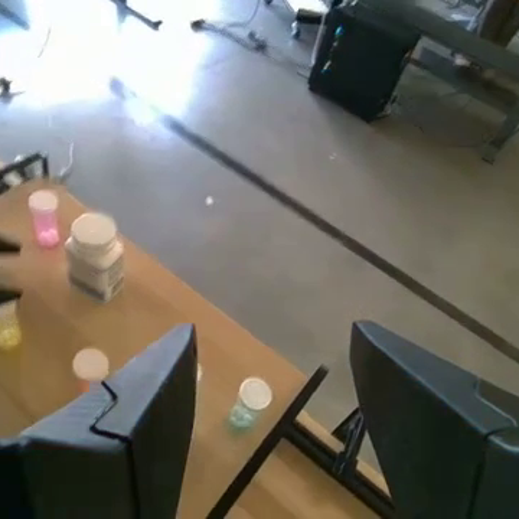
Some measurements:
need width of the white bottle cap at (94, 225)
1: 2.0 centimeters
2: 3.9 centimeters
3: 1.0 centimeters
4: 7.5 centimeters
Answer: 2: 3.9 centimeters
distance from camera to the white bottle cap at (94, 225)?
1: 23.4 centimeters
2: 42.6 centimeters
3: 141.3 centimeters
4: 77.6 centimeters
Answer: 2: 42.6 centimeters
